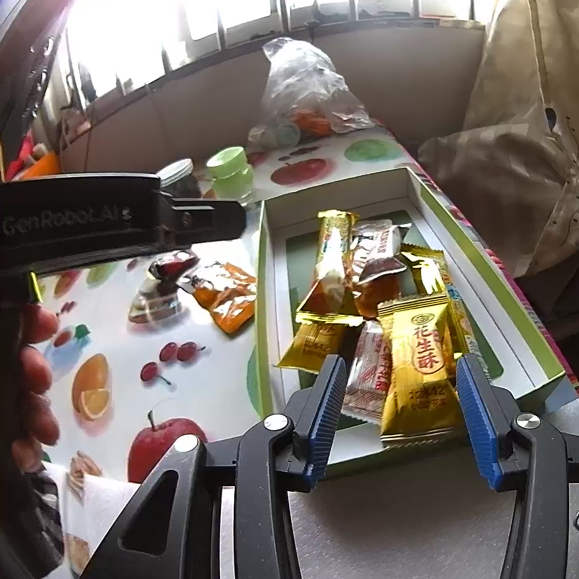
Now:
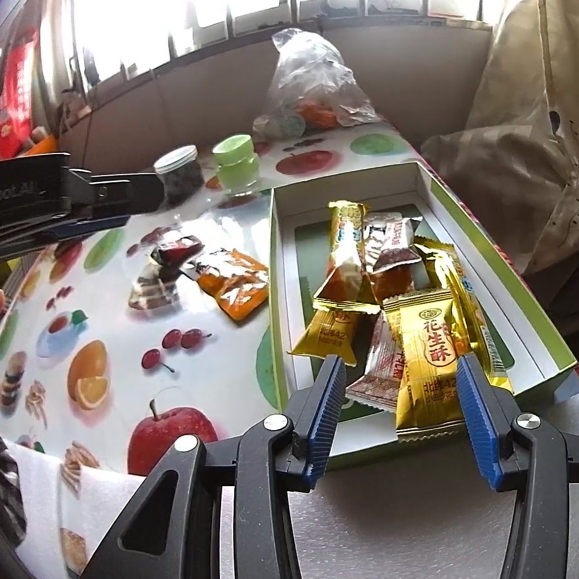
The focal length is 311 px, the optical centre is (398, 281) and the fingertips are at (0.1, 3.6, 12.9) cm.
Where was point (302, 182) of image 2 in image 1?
[294, 193]
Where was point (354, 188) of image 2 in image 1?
[344, 196]
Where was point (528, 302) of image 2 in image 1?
[516, 309]
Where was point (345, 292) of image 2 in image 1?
[327, 304]
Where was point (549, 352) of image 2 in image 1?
[538, 361]
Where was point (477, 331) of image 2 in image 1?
[461, 341]
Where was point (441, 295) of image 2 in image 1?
[435, 300]
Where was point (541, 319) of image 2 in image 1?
[529, 327]
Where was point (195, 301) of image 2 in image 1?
[191, 314]
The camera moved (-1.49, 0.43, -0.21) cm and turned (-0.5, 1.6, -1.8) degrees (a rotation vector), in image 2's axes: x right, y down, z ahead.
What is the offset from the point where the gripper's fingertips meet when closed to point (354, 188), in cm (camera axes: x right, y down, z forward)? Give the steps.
Same point in image 1: (344, 196)
Lens distortion: small
Without the rotation = (344, 196) rotated by (0.5, -1.6, 1.8) degrees = (338, 191)
Shift in x = 338 − 354 = -16 px
Pixels from centre = 338 − 398 = -60 px
Depth = (focal length × move right − pixels from centre × move ahead) / shift = (311 × (-1.49) − (-60) × (-0.21)) / (-16) = (-463.39 − 12.6) / (-16) = -475.99 / (-16) = 29.7 cm
Right of the camera ≈ -4.4 cm
Down from the camera ≈ -9.3 cm
From the fingertips = (right, down, depth) − fingertips = (-4.4, -9.3, 29.7) − (0.1, 3.6, 12.9) = (-4.5, -12.9, 16.8) cm
Would closing now pinch that exact spot? no
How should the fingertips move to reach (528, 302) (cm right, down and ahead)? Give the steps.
Same point in image 1: (516, 309)
Lens distortion: too large to triangulate
Depth ≈ 17.2 cm
Right of the camera ≈ 7.7 cm
Down from the camera ≈ 1.2 cm
From the fingertips = (right, down, depth) − fingertips = (7.7, 1.2, 17.2) − (0.1, 3.6, 12.9) = (7.6, -2.4, 4.3) cm
Would closing now pinch that exact spot? no
